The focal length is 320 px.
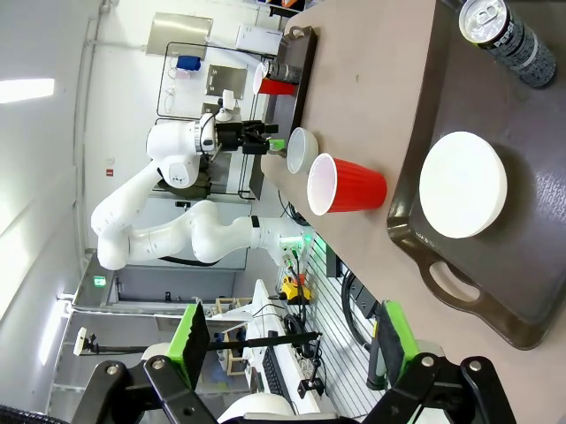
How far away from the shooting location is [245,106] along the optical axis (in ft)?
14.574

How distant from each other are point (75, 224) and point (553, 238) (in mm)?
4750

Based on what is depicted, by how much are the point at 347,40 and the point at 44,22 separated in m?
3.123

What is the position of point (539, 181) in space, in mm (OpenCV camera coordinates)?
(260, -38, 250)

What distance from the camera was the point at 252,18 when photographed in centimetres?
393.2

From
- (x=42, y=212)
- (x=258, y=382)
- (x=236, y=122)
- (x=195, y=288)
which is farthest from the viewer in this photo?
(x=195, y=288)

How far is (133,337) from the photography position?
3232 mm

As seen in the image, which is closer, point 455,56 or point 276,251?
point 455,56

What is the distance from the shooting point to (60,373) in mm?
2442

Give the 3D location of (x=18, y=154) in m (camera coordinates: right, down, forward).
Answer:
(-2.285, -0.553, 2.029)

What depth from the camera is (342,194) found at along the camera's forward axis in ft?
1.525

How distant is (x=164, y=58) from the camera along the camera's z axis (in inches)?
148.68

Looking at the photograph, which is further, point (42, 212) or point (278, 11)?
point (278, 11)

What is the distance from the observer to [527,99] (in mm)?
255

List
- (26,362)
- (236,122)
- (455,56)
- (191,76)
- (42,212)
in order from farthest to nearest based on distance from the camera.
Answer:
(191,76) → (42,212) → (26,362) → (236,122) → (455,56)

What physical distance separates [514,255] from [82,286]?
4774mm

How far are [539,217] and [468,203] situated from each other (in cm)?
8.1

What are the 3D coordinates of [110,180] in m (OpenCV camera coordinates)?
(-2.500, -0.544, 4.125)

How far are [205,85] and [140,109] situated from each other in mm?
971

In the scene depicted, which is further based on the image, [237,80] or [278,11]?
[237,80]

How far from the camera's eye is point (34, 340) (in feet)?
7.548

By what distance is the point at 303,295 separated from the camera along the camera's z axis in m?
1.075

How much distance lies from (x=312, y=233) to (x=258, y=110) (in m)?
3.800
